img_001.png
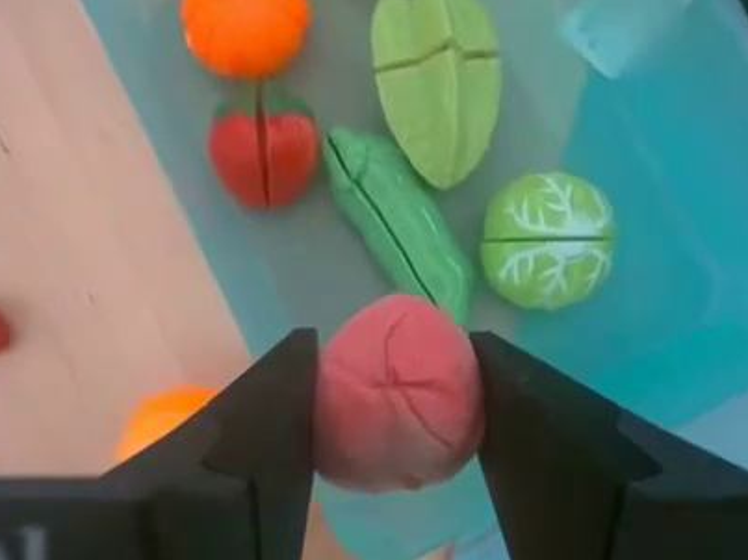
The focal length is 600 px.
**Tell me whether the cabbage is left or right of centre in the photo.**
right

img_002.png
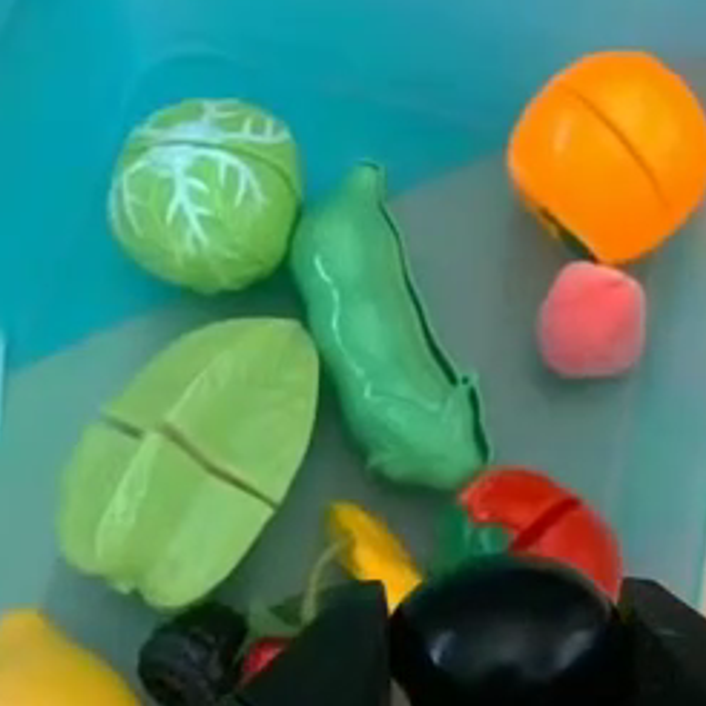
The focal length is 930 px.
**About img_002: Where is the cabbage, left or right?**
left

